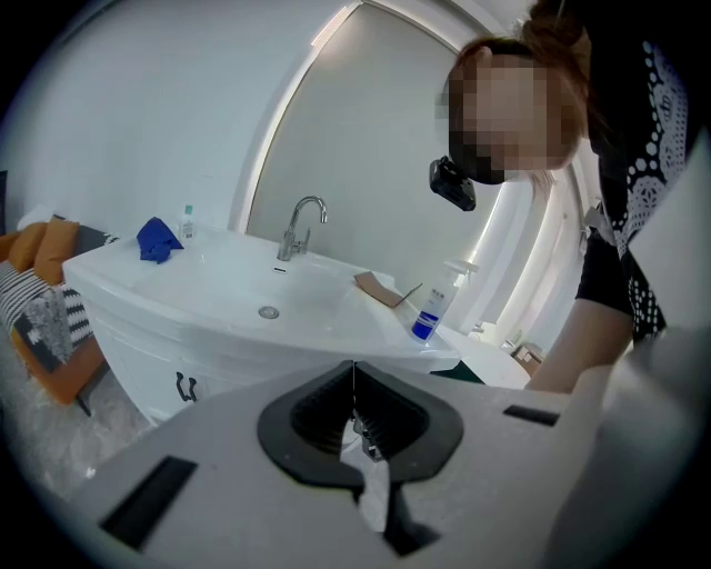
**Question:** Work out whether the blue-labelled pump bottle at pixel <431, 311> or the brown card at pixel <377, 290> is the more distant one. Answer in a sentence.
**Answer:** That's the brown card.

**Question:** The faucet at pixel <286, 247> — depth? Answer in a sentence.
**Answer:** Its depth is about 59.4 centimeters.

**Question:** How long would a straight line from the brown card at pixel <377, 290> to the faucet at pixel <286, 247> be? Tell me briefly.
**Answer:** Roughly 39.1 centimeters in a straight line.

